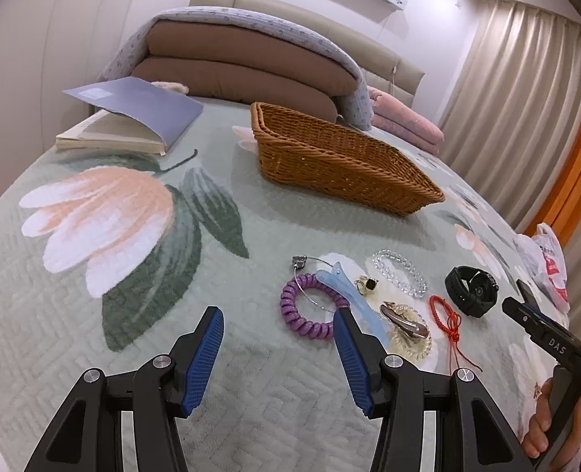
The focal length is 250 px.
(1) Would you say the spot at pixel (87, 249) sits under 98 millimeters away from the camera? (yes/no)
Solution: No
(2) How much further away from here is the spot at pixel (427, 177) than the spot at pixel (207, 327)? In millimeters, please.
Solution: 268
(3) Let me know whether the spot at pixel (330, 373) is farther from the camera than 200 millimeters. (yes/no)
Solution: No
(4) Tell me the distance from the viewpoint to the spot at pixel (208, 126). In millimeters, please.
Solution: 398
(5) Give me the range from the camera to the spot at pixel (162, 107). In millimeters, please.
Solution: 326
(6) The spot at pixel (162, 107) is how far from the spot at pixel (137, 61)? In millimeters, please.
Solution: 371
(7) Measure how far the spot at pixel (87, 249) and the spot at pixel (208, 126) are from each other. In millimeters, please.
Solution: 326
